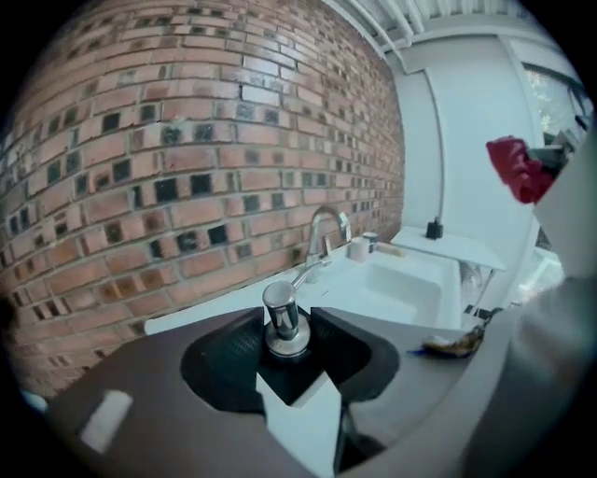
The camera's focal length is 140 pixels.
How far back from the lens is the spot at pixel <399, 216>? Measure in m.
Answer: I'd say 1.219 meters.
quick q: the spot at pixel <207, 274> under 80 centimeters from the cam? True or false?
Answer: True
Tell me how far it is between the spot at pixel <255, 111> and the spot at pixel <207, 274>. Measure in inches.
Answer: My estimate is 17.5 inches.
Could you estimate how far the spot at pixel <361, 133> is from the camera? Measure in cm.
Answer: 58.1 centimeters.
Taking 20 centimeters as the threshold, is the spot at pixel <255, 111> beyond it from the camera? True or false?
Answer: True
